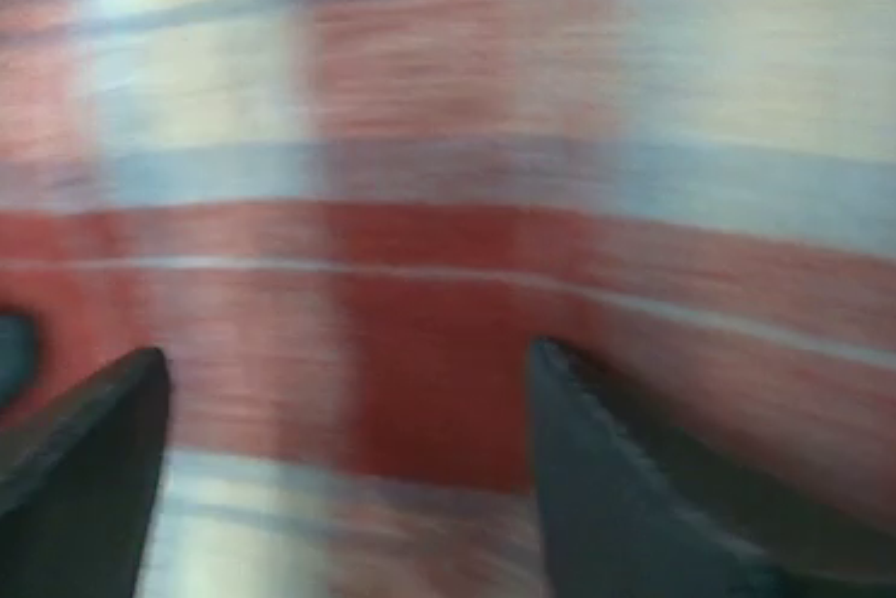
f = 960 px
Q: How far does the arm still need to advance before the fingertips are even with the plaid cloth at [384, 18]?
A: 0.034 m
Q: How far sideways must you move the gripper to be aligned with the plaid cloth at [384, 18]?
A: right: 0.006 m
